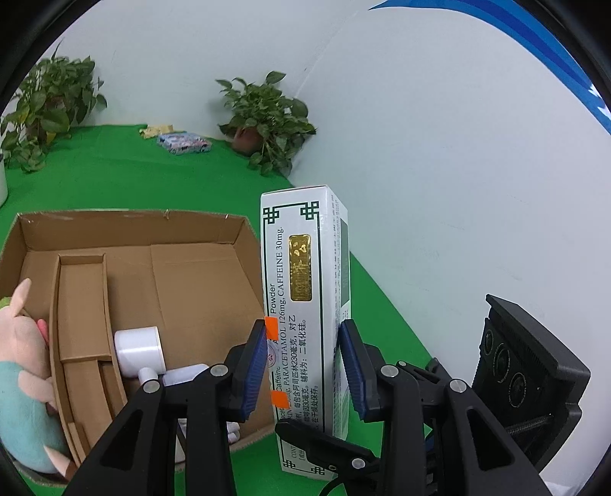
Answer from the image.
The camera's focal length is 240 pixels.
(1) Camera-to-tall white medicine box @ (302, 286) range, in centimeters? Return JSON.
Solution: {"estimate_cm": 10.5}
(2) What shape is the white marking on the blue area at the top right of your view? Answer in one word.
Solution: Star
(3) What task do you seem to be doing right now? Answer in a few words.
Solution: Picking up or moving a box
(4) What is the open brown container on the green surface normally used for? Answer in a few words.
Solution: Storing or shipping items
